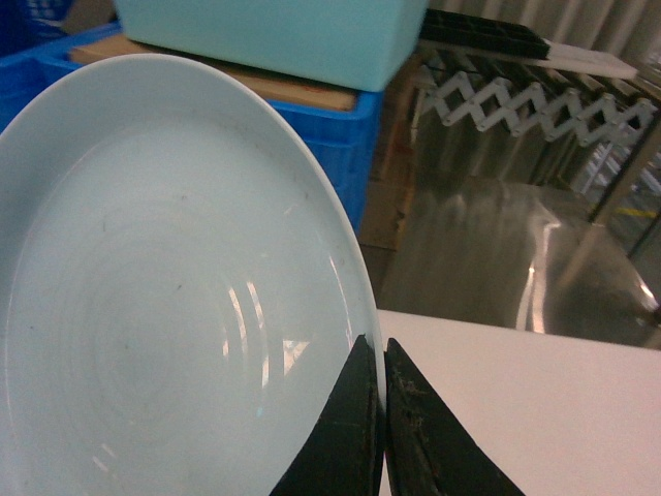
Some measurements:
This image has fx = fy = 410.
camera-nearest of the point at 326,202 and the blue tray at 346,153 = point at 326,202
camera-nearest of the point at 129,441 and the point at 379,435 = point at 379,435
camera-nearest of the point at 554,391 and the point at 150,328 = point at 150,328
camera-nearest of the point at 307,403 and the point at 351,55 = point at 307,403
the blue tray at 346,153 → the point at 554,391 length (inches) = 12.8
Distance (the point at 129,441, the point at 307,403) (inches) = 2.5
